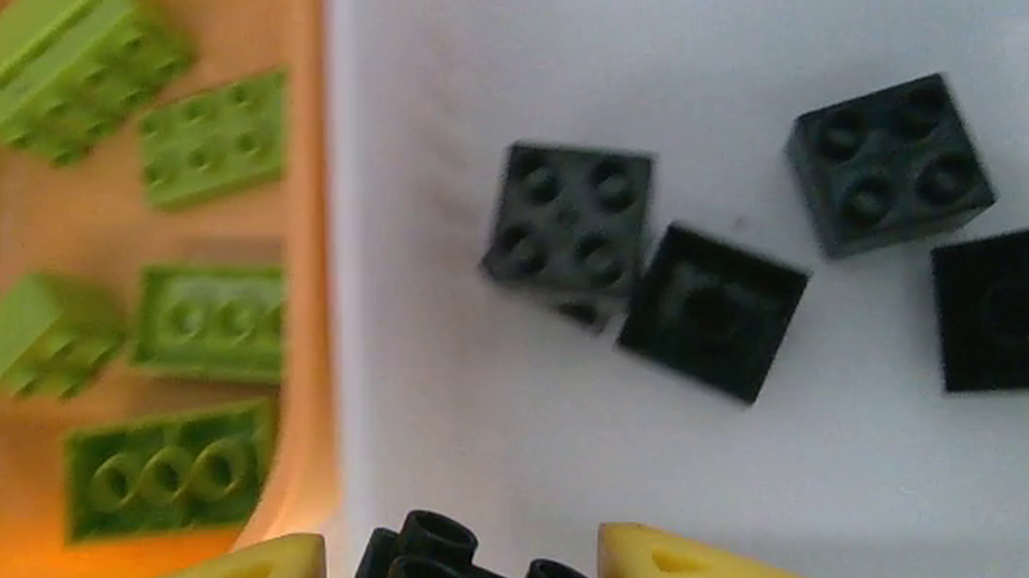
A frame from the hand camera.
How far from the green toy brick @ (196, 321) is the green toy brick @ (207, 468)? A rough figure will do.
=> Straight line: 4 cm.
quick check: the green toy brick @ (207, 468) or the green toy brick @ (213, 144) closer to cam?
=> The green toy brick @ (207, 468) is closest.
